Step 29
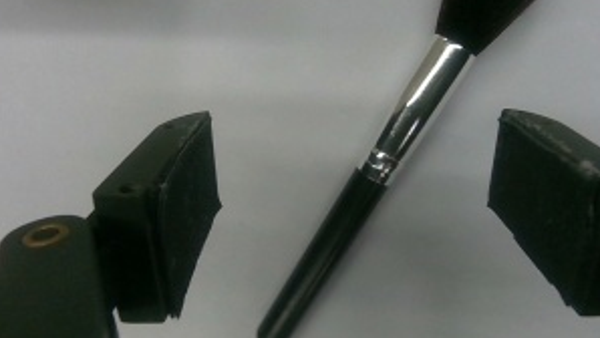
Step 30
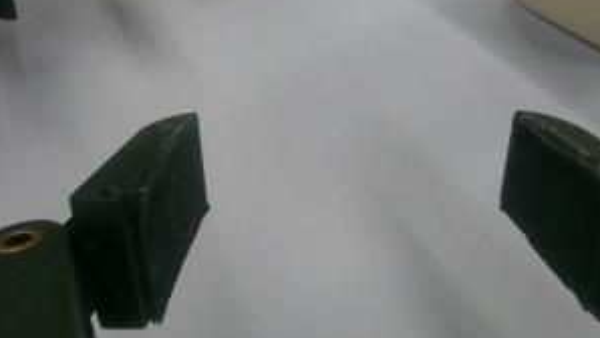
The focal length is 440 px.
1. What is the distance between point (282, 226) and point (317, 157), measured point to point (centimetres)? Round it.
4 cm
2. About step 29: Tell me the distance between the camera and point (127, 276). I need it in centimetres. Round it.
8 cm
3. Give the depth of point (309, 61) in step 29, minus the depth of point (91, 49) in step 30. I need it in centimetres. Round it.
-16 cm
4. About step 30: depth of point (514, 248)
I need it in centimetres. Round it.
15 cm
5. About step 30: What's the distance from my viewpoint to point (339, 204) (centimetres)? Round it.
19 cm
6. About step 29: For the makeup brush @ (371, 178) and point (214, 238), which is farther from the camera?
point (214, 238)
